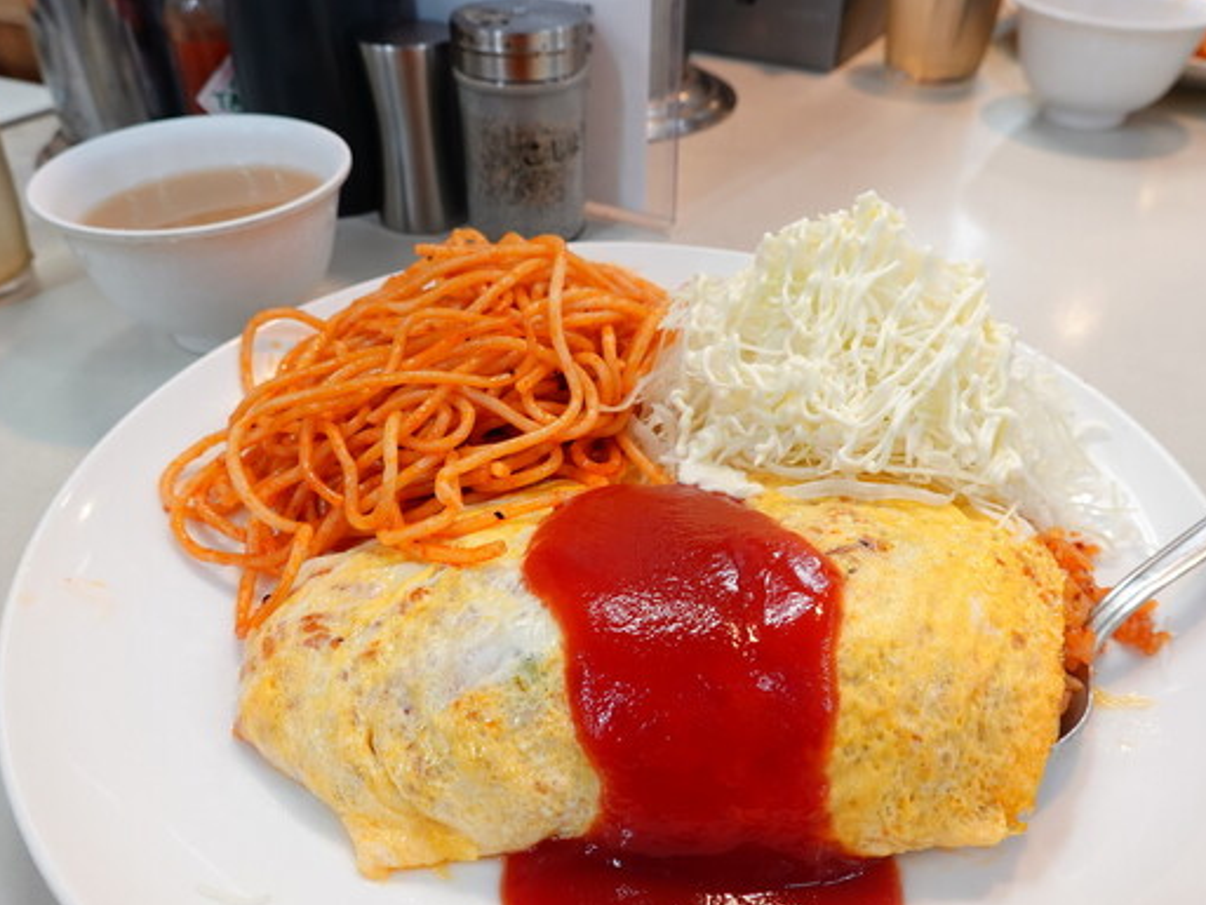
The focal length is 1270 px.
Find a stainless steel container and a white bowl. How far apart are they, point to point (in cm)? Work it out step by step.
Stainless steel container: at (414, 125), depth ≈ 45.2 cm
White bowl: at (198, 255), depth ≈ 36.9 cm
Gap in the image plane ≈ 7.9 cm
Depth gap = 45.2 − 36.9 = 8.3 cm
Distance = √(gap in the image plane² + depth gap²) = √(7.9² + 8.3²) = 11.5 cm
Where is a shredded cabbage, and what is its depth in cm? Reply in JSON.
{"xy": [866, 381], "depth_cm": 31.7}
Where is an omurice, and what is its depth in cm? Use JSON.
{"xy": [511, 727], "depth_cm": 25.9}
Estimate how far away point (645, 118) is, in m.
0.453
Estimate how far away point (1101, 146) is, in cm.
57.0
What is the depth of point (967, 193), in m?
0.529
